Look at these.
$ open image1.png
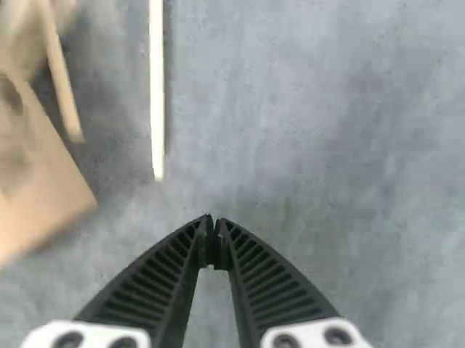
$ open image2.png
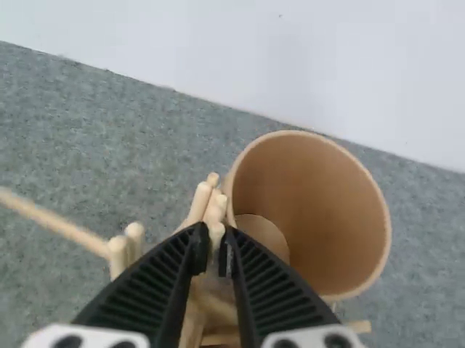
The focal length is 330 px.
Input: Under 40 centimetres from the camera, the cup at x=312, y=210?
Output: yes
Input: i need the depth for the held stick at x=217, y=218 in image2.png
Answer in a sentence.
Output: From where the picture was taken, the held stick at x=217, y=218 in image2.png is about 12.9 centimetres away.
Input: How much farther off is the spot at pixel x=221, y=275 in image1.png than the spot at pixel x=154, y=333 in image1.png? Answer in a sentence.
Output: The extra depth of the spot at pixel x=221, y=275 in image1.png over the spot at pixel x=154, y=333 in image1.png is 7.3 centimetres.
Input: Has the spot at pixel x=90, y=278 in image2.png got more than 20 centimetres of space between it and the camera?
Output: yes
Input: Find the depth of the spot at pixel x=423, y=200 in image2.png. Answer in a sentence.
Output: In camera coordinates, the spot at pixel x=423, y=200 in image2.png has a depth of 42.5 centimetres.
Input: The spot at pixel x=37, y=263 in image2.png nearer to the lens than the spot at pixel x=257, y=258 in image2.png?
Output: no
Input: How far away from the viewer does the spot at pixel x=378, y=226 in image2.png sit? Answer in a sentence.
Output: The distance between the lens and the spot at pixel x=378, y=226 in image2.png is 14.3 centimetres.
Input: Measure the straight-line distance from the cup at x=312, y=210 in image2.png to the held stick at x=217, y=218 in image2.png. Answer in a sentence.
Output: The Euclidean distance from the cup at x=312, y=210 in image2.png to the held stick at x=217, y=218 in image2.png measures 7.8 centimetres.
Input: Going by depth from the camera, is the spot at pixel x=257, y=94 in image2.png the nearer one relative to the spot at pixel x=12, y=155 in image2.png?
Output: no
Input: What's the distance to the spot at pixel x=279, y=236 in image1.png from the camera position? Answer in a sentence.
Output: From the lens, the spot at pixel x=279, y=236 in image1.png is about 15.6 centimetres away.
